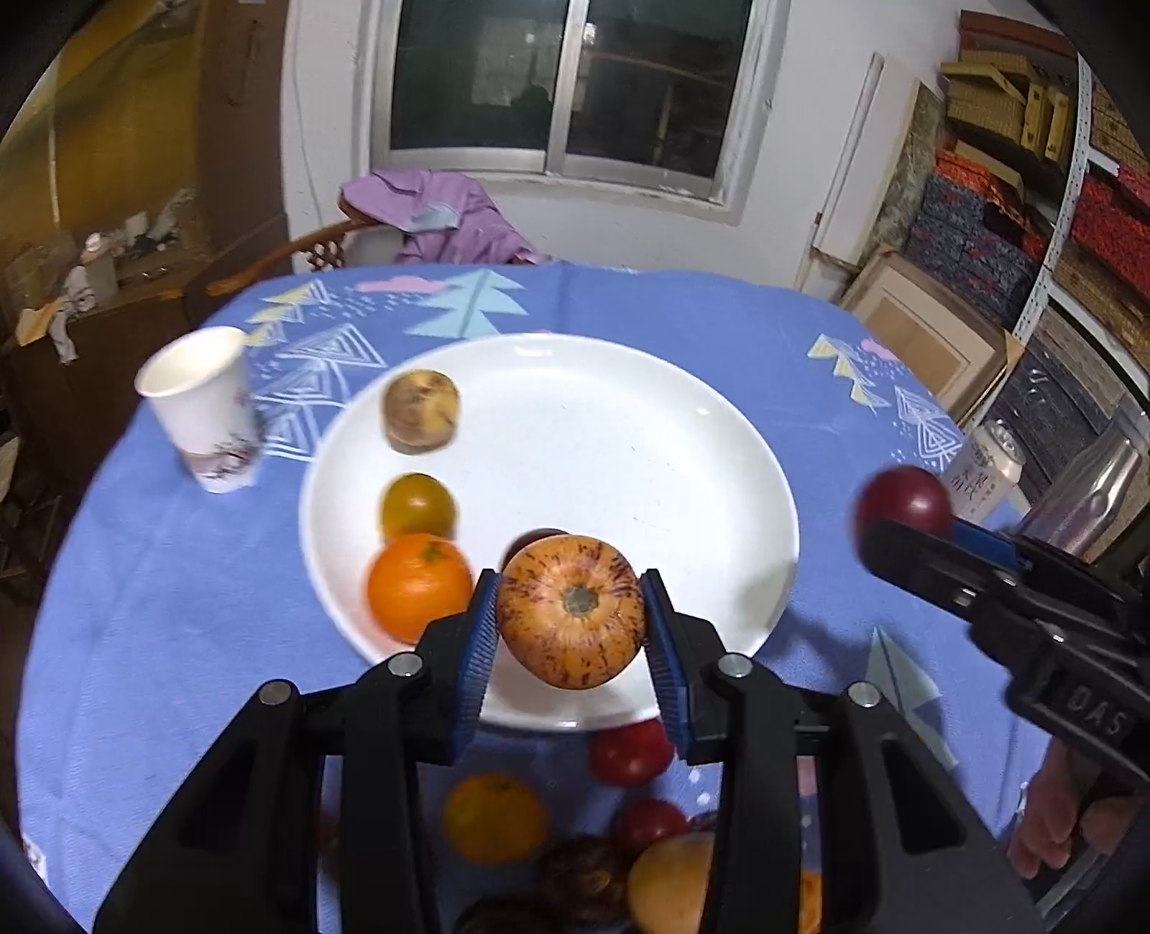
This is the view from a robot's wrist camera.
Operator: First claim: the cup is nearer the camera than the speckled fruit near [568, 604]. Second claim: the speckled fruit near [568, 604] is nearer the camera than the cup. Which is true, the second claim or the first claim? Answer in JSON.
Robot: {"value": "the second claim"}
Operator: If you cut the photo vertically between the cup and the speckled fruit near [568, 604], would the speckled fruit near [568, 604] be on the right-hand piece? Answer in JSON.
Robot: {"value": "yes"}
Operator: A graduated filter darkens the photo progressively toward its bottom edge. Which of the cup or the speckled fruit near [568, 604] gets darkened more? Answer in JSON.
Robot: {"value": "the speckled fruit"}
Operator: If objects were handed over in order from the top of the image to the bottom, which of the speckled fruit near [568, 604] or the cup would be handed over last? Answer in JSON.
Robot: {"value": "the speckled fruit"}
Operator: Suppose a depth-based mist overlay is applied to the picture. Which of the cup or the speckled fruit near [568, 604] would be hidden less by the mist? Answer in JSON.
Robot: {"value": "the speckled fruit"}
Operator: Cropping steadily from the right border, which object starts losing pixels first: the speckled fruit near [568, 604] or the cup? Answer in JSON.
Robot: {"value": "the speckled fruit"}
